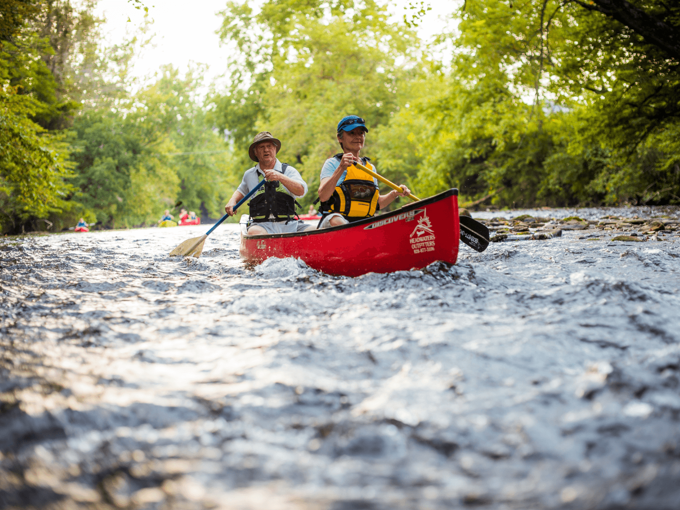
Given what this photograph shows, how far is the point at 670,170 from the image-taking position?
48.0 feet

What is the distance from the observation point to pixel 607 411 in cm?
183

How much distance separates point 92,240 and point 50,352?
12.3 meters

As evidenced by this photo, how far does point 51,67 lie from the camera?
2477 cm

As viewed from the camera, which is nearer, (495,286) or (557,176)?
(495,286)

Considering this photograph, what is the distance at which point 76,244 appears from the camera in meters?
12.1

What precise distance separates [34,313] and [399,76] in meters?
27.5

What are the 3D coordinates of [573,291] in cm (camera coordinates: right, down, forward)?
(188, 29, 377)

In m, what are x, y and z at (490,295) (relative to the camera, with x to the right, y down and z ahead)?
(1.27, 0.34, 3.97)

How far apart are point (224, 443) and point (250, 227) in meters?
4.90

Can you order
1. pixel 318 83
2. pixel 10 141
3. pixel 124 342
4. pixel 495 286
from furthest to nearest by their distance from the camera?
1. pixel 318 83
2. pixel 10 141
3. pixel 495 286
4. pixel 124 342

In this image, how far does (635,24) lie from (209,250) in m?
10.00

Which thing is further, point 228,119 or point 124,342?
point 228,119

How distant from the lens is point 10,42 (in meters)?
13.2

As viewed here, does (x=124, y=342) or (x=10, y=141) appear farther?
(x=10, y=141)

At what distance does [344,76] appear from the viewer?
26.9 meters

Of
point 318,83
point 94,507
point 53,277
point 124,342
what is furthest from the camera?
point 318,83

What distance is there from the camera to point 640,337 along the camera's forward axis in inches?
105

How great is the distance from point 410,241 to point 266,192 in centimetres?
265

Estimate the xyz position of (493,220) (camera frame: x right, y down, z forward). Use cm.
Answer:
(423, -95, 1291)

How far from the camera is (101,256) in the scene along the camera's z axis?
8.75m

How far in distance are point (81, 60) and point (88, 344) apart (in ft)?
101

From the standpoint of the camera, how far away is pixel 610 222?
33.0ft
